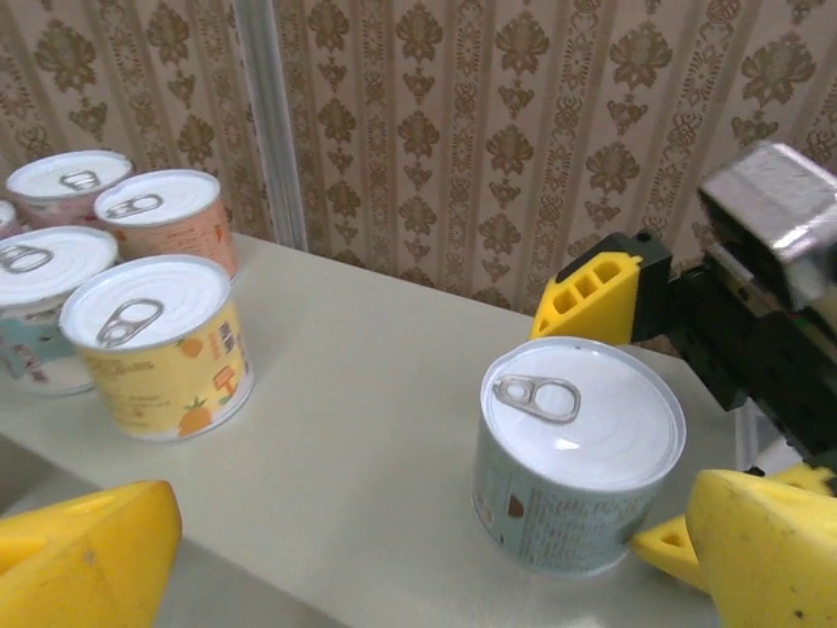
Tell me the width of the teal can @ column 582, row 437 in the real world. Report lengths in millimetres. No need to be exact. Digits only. 65
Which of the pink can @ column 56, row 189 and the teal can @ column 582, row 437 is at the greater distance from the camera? pink can
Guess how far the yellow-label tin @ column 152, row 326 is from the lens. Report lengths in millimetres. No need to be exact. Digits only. 230
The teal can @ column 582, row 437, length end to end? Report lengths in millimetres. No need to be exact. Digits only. 94
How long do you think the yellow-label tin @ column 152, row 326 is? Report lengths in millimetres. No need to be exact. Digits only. 97
